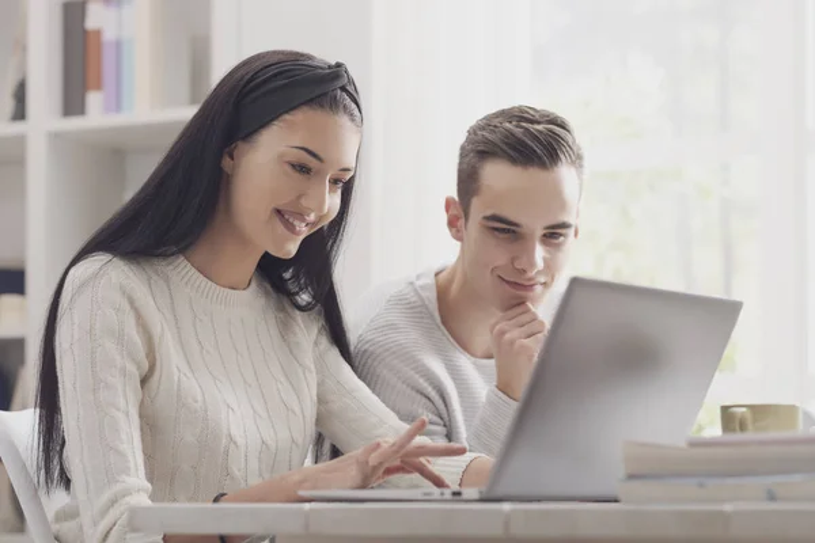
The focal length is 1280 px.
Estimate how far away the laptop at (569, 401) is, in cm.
100.3
